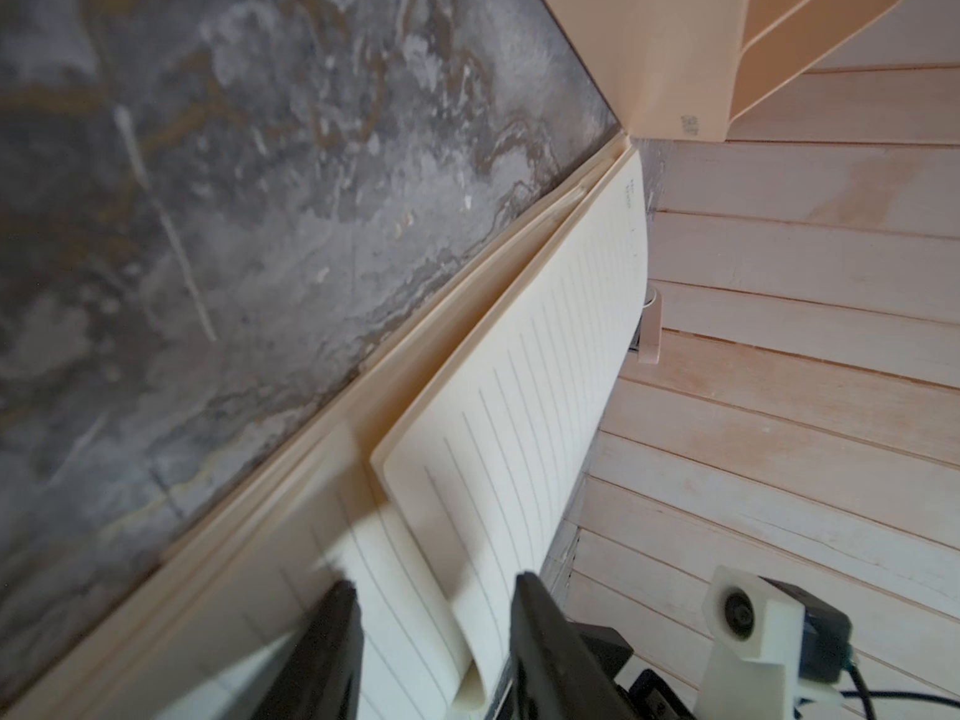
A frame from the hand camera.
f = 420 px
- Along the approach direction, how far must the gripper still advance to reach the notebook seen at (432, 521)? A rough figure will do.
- About 0.01 m.
